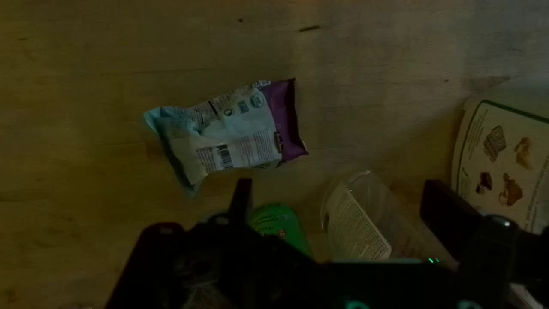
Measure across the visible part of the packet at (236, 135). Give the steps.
Real size ~ 12.8 cm
Opposite edges: (165, 154), (297, 119)
Size in pixels = sqrt((297 - 165)**2 + (154 - 119)**2) = 137 px
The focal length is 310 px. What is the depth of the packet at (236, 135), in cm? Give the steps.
Distance = focal length * real size / size in pixels = 310 * 12.8 / 137 = 29.0 cm
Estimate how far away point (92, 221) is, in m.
0.349
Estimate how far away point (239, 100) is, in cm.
28.9
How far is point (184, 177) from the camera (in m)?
0.291
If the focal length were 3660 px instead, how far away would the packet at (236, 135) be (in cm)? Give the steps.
Distance = focal length * real size / size in pixels = 3660 * 12.8 / 137 = 342.0 cm
